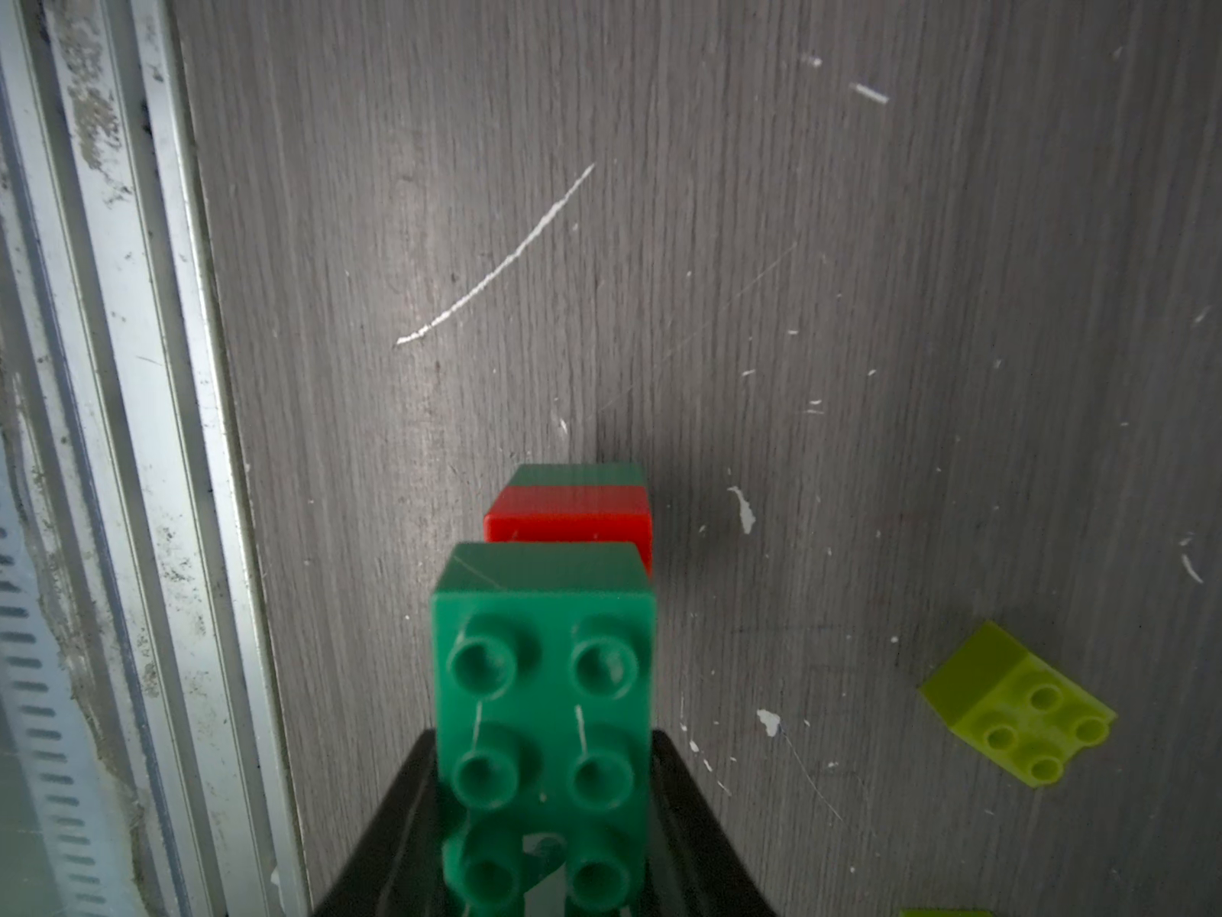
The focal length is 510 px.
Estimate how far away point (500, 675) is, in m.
0.069
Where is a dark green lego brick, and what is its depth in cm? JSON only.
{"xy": [995, 692], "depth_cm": 15.1}
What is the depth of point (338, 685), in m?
0.205
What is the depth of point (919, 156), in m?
0.139
